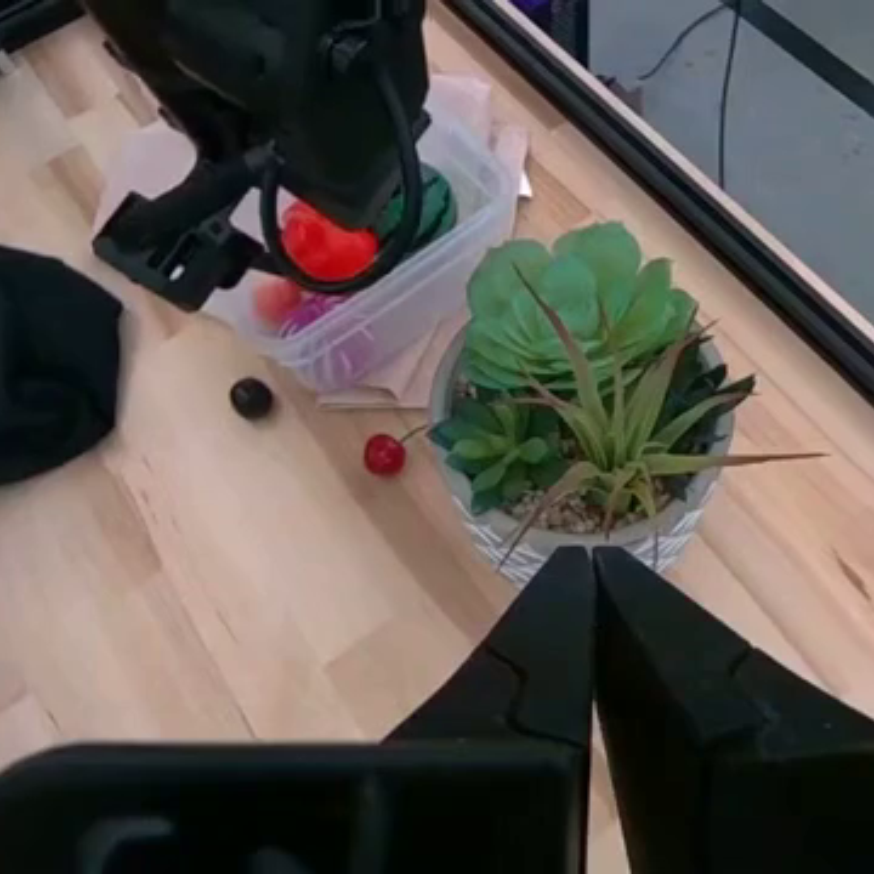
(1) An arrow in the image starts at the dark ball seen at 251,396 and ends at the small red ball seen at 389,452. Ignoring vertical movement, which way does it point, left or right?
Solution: right
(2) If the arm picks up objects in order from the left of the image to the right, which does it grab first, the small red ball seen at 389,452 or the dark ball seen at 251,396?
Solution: the dark ball
